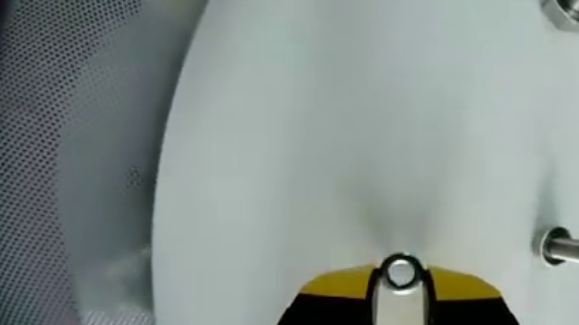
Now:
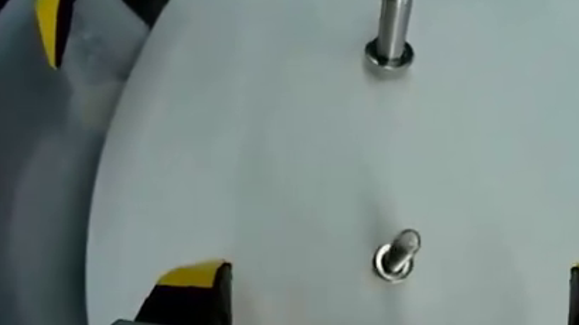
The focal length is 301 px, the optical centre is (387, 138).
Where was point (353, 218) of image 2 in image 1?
[520, 188]
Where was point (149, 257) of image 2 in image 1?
[254, 195]
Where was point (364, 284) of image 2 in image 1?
[515, 264]
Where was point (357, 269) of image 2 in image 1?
[516, 244]
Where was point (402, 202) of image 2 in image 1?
[569, 181]
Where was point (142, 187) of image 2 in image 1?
[249, 103]
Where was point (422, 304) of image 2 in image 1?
[557, 291]
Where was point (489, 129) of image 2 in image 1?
out of view
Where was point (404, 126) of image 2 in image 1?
out of view
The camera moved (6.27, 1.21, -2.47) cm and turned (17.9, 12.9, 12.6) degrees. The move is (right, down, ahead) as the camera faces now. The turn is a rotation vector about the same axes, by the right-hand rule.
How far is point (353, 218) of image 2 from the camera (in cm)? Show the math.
In image 1: (520, 188)
Lens distortion: too large to triangulate
Depth by eye ~ 16.2 cm
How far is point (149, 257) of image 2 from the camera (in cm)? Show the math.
In image 1: (254, 195)
Lens distortion: too large to triangulate
Depth by eye ~ 13.0 cm
